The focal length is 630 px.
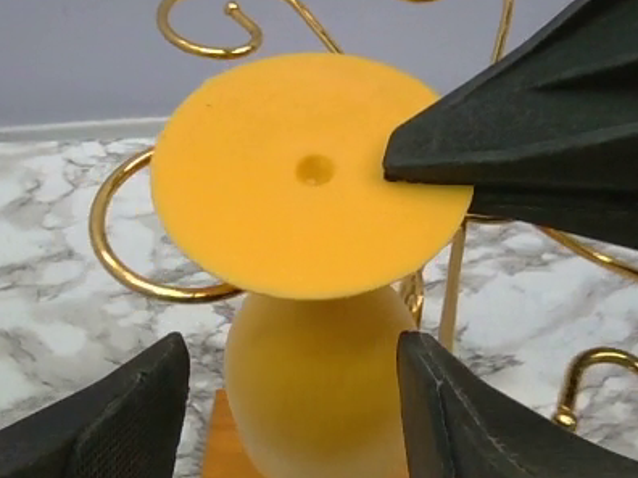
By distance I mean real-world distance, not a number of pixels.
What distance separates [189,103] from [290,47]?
57.0 cm

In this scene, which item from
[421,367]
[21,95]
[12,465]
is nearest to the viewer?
[12,465]

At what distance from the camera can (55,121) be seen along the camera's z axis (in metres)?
0.71

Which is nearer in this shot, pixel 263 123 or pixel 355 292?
pixel 355 292

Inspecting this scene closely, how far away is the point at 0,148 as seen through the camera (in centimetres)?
66.8

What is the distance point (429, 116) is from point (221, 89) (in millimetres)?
52

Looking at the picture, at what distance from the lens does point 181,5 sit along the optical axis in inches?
25.28

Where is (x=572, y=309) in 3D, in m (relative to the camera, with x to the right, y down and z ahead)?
(0.238, 0.067, 0.587)

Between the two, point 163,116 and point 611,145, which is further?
point 163,116

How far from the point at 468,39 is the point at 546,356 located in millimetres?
378

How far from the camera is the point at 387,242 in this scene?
134 millimetres

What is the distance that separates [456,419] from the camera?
0.299 ft

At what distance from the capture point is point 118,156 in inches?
26.61

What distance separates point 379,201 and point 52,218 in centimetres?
53.9

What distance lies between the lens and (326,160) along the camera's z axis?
0.15 metres

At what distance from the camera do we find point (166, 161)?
0.478 ft

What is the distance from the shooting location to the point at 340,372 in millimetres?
195

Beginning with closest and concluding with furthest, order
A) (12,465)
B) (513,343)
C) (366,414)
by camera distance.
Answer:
(12,465) → (366,414) → (513,343)

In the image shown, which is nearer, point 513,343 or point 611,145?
point 611,145

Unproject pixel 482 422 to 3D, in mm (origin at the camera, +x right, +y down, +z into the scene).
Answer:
(23, 26, 88)

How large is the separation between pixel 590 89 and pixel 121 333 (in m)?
0.46

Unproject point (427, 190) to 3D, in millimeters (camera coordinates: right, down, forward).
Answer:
(24, -11, 142)

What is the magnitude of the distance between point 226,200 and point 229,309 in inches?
16.65
